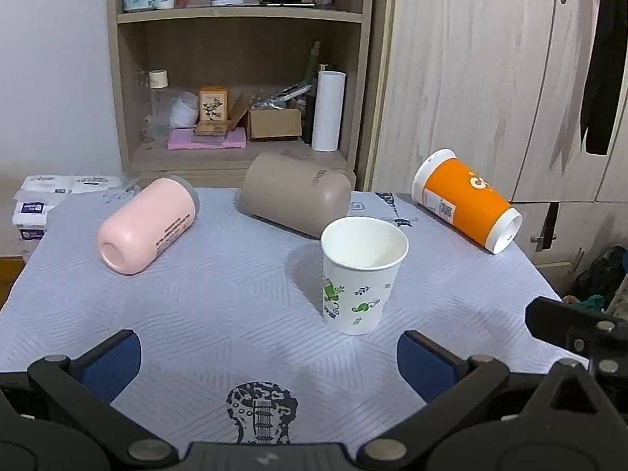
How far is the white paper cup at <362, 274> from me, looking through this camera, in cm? 28.0 centimetres.
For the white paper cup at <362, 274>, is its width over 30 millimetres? Yes.
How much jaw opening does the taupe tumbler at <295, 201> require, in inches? 2.9 inches.
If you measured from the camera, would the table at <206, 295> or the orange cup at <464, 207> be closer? The table.
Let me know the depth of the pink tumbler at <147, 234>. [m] 0.361 metres.
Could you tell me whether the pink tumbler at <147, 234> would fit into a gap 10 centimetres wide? Yes.
